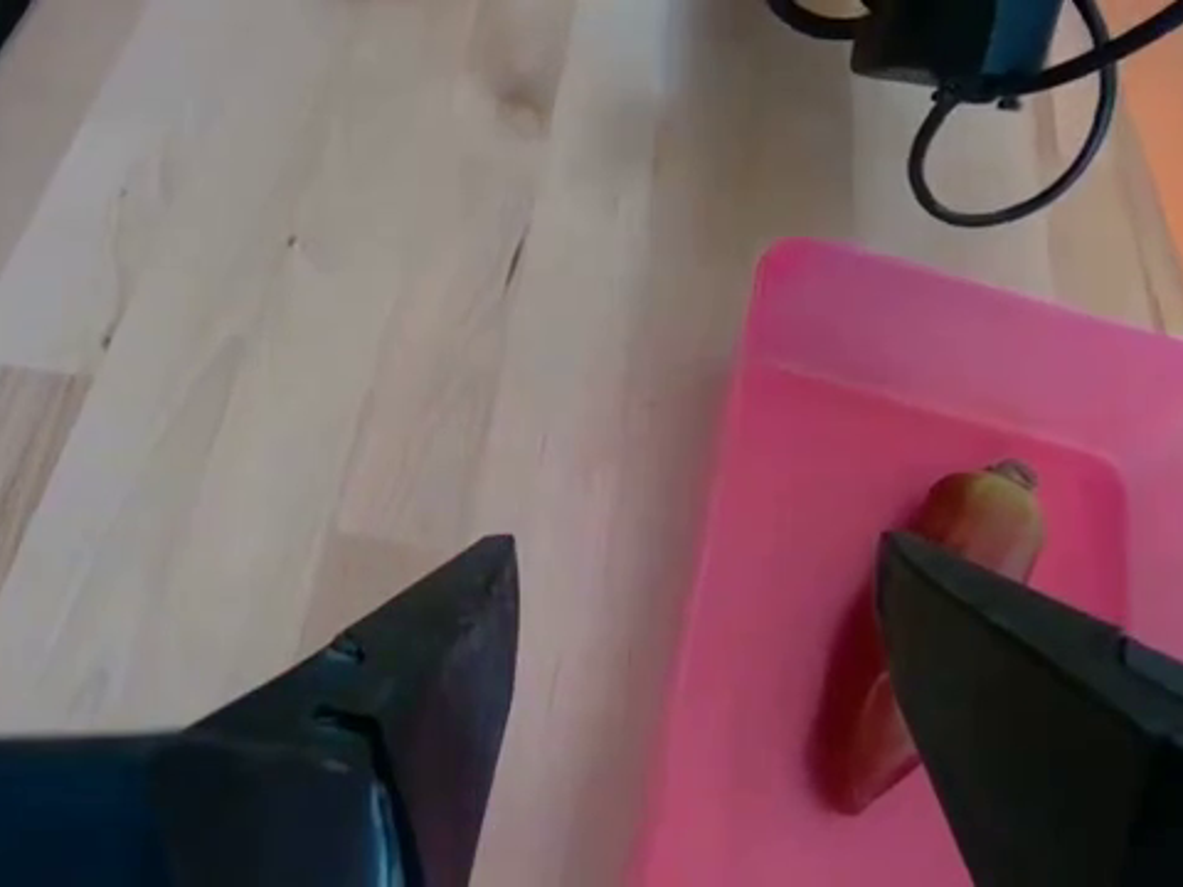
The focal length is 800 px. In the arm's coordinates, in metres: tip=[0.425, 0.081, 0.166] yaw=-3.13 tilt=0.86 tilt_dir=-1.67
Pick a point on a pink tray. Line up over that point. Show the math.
Pink tray: at (913, 373)
Where the gripper would land: (581, 740)
Error right in the picture ≈ 0.123 m
Error up in the picture ≈ 0.134 m
Picture right, in the arm's axes = (cos(yaw), sin(yaw)) = (cos(-3.13), sin(-3.13)) = (-1.000, -0.012)
Picture up, in the arm's axes = (-sin(yaw), cos(yaw)) = (0.012, -1.000)
Move = error right · picture right + error up · picture up = 0.123 · (-1.000, -0.012) + 0.134 · (0.012, -1.000) = (-0.121, -0.135) m
Target = tip + move = (0.425, 0.081) + (-0.121, -0.135) = (0.304, -0.054) m
Length of the move = √((-0.121)² + (-0.135)²) = 0.181 m
Lined up before moving (within 0.02 m)? 0.181 ≥ 0.02, so no
